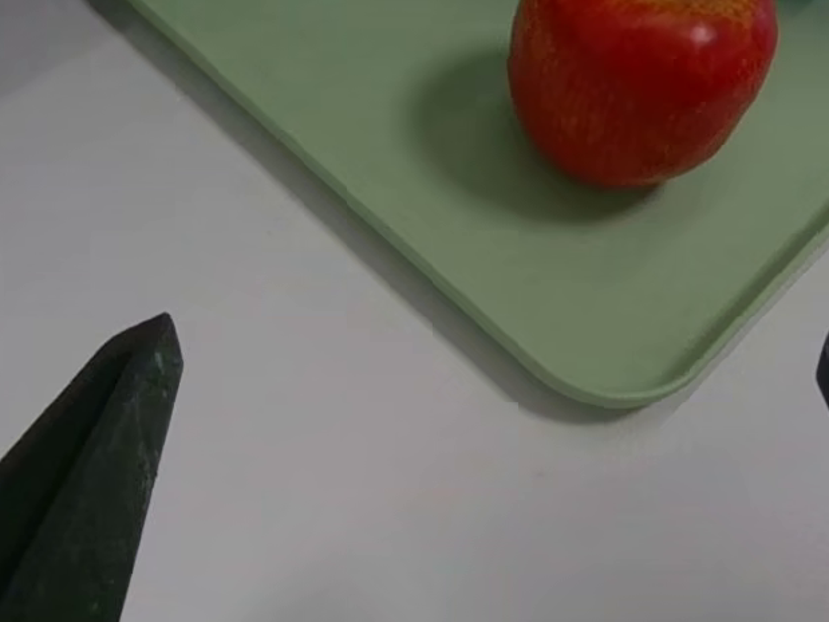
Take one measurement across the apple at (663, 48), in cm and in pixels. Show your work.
Actual size ≈ 7.5 cm
Opposite edges: (510, 48), (774, 48)
Size in pixels = 774 - 510 = 264 px
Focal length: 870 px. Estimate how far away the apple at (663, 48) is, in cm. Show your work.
Depth = focal length · actual size / size in pixels = 870 · 7.5 / 264 = 24.7 cm
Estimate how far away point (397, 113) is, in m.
0.296
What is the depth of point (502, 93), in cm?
30.6
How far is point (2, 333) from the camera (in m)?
0.249
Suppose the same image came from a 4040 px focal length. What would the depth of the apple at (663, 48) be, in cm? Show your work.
Depth = focal length · actual size / size in pixels = 4040 · 7.5 / 264 = 114.8 cm
